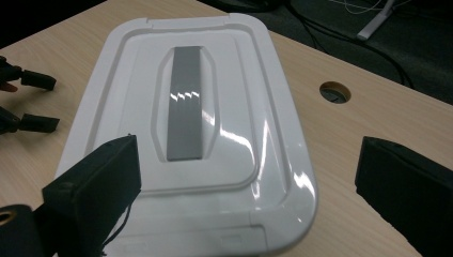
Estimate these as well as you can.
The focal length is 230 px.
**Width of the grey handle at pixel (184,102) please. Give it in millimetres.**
27 millimetres

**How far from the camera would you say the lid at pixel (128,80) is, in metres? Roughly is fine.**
0.21 metres

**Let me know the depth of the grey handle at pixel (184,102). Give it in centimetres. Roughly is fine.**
19 centimetres

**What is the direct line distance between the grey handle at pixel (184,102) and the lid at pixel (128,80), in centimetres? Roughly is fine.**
6 centimetres

